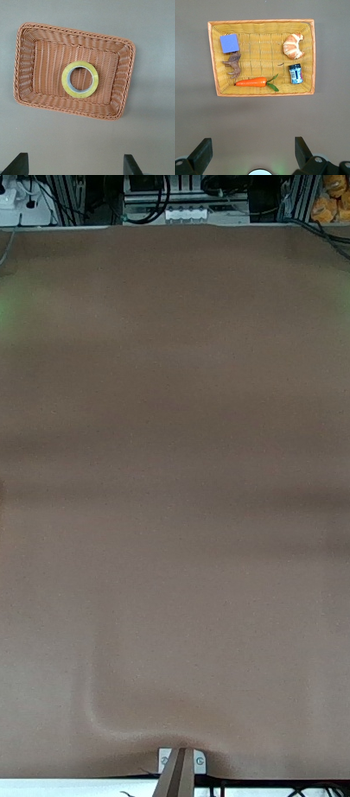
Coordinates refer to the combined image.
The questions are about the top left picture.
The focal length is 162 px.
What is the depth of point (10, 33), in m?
0.519
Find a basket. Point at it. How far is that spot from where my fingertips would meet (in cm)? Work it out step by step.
Where the fingertips would meet: at (76, 163), depth ≈ 16.4 cm
Basket: at (26, 75), depth ≈ 52.1 cm
Forward = object depth - fingertip depth = 52.1 - 16.4 = 35.7 cm
Right of the fingertips ≈ -18.5 cm
Down from the fingertips ≈ -15.0 cm
Total distance = √(forward² + right² + down²) = √(35.7² + (-18.5)² + (-15.0)²) = 42.9 cm
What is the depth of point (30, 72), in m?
0.534
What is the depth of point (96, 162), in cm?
59.8
